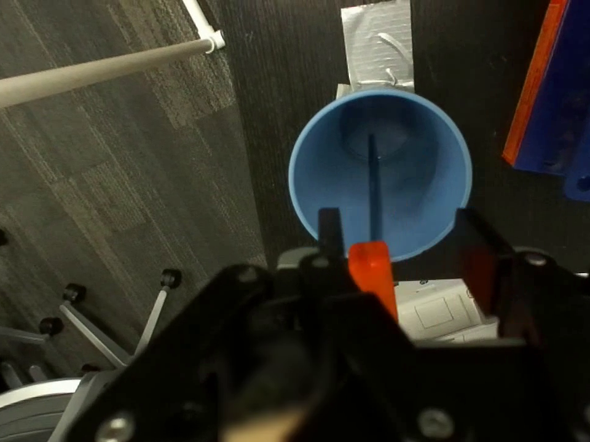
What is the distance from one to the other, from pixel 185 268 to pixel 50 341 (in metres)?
0.608

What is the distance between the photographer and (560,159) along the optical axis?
26.1 centimetres

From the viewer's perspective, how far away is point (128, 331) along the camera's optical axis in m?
1.467

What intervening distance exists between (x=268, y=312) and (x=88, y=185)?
1292mm

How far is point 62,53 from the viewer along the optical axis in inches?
44.06

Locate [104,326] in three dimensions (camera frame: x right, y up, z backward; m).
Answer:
(-0.597, -0.335, -1.475)

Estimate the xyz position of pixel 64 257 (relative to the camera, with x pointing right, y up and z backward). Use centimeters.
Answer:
(-67.8, -10.8, -139.1)

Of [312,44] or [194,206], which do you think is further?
[194,206]

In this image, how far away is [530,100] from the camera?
0.258m

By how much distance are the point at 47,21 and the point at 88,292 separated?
2.501 ft

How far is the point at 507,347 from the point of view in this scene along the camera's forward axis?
3.48 inches

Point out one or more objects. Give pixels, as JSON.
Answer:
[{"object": "cup", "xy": [327, 185]}]

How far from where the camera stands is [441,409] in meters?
0.067

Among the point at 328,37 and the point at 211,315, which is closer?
the point at 211,315

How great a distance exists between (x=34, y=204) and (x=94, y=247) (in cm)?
19.7

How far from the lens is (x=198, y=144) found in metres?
1.166

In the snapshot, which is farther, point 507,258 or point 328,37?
point 328,37

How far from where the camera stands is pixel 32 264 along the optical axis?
56.02 inches
